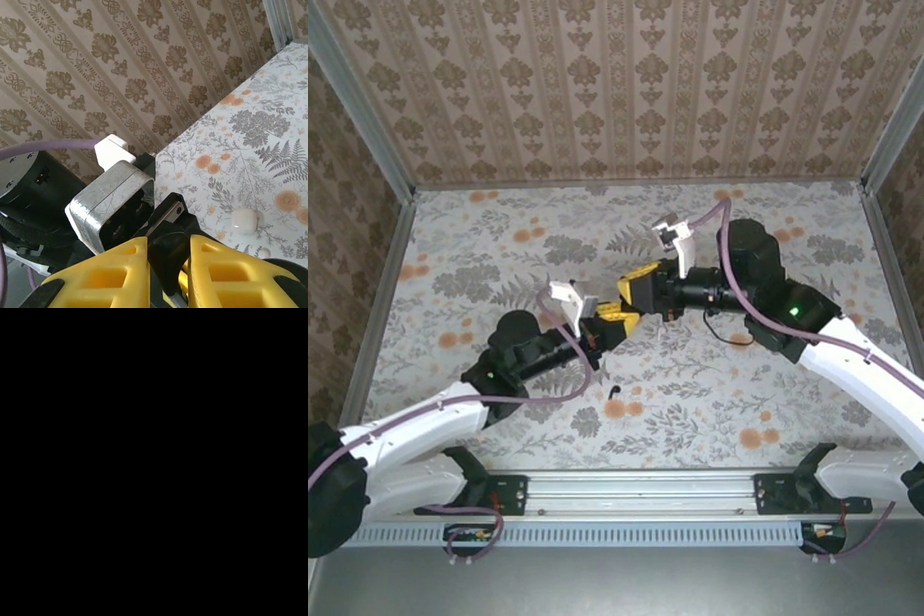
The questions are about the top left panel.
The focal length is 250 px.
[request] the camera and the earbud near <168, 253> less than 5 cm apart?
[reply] no
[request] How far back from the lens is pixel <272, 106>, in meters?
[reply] Approximately 0.584 m.
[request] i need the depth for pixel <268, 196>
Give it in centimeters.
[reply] About 44.5 cm.
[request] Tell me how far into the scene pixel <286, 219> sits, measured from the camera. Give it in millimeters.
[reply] The camera is 403 mm from pixel <286, 219>.
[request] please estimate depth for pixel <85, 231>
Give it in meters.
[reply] Its depth is about 0.128 m.
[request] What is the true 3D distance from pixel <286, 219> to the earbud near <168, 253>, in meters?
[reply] Around 0.393 m, point to point.
